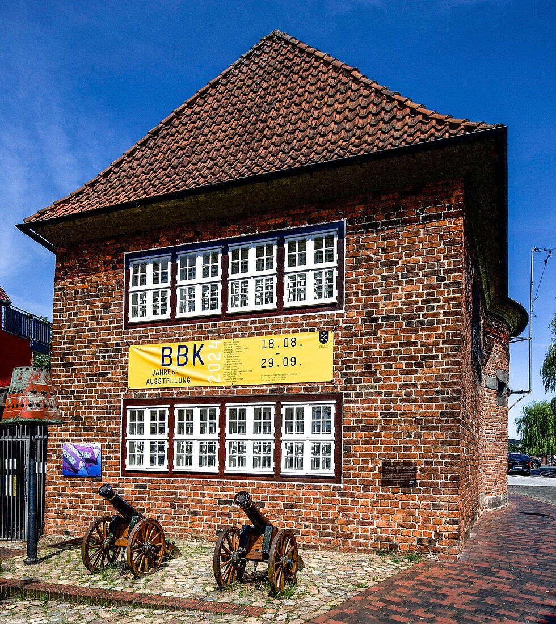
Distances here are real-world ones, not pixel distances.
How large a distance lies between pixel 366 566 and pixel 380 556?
0.81 metres

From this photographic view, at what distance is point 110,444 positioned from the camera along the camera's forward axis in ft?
40.6

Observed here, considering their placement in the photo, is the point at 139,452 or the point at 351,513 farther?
the point at 139,452

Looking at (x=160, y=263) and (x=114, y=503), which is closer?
(x=114, y=503)

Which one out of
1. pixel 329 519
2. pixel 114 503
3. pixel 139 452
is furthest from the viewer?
pixel 139 452

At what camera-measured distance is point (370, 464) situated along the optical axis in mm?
10117

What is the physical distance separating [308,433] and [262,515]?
3.31 metres

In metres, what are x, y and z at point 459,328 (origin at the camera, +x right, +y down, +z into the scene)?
(2.86, 0.25, 9.88)

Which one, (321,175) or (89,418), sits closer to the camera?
(321,175)

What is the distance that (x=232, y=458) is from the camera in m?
11.3

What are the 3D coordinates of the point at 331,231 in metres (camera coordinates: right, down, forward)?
(0.93, -1.42, 11.03)

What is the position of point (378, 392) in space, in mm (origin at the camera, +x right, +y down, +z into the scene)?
(1649, 1324, 10258)

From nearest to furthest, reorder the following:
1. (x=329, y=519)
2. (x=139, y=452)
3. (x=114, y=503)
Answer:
(x=114, y=503)
(x=329, y=519)
(x=139, y=452)

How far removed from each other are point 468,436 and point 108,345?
735cm

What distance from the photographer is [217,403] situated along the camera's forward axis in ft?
38.0

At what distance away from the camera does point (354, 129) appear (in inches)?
436

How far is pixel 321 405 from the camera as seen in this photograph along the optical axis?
1067cm

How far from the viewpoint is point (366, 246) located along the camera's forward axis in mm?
10688

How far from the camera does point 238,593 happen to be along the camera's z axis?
7.47 m

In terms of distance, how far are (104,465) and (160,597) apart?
546 centimetres

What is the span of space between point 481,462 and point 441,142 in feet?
31.8

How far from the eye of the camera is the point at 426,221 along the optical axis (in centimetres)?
1027

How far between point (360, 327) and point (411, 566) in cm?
378
